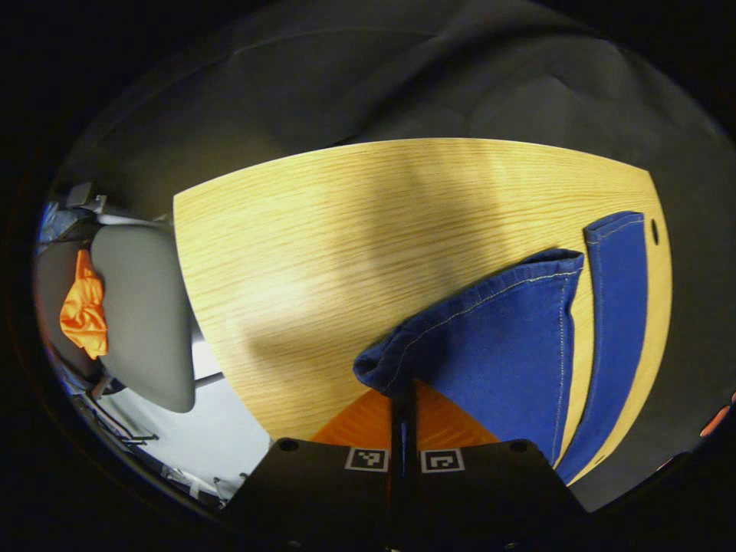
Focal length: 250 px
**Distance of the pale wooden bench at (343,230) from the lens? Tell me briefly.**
About 0.133m.

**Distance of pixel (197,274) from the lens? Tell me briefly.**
About 0.120m.

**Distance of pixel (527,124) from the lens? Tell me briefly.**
About 0.454m.

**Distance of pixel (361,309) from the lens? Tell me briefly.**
About 0.136m.

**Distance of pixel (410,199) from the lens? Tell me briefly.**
About 0.139m.

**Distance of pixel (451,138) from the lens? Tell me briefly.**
About 0.143m.

